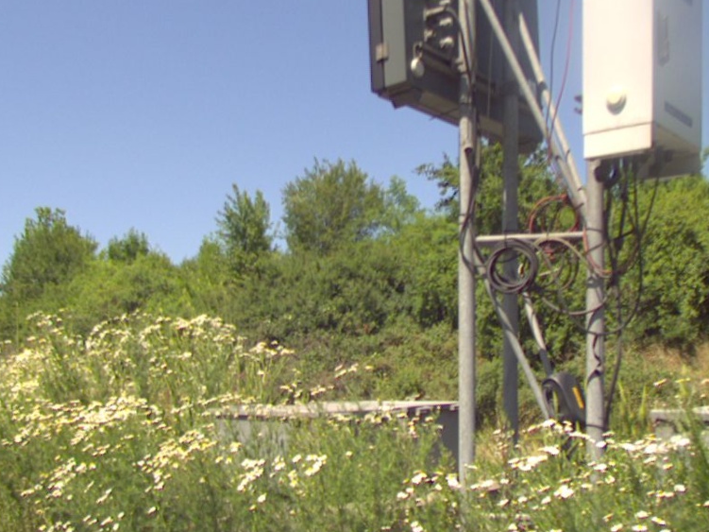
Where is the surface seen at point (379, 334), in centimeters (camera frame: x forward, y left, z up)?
(3269, -81, -231)

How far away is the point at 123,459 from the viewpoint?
3531 mm

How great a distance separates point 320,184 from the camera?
137ft

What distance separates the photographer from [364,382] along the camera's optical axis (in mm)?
2987

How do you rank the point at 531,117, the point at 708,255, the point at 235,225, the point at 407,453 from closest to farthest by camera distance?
1. the point at 407,453
2. the point at 531,117
3. the point at 708,255
4. the point at 235,225

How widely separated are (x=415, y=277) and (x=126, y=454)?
101ft

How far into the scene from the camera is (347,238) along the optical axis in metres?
36.5

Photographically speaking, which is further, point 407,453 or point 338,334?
point 338,334

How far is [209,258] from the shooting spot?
46.3m

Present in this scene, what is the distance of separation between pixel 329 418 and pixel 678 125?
4.72ft

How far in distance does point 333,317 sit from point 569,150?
2958cm

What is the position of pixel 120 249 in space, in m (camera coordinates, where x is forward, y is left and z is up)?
(54.91, 13.87, 0.96)

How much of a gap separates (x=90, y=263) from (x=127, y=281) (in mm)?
7685

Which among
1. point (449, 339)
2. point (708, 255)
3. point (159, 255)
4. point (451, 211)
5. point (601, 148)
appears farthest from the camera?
point (159, 255)

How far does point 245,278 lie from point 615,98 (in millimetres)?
36802

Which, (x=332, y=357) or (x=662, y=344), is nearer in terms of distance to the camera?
(x=662, y=344)

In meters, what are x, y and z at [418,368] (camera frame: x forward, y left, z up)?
(30.70, -2.05, -3.25)

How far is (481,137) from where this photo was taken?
356 centimetres

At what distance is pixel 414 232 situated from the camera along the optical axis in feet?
108

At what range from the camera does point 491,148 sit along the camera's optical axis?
3593 mm

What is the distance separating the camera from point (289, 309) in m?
34.5

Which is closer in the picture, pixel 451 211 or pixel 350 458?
pixel 350 458

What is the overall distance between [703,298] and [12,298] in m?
36.1
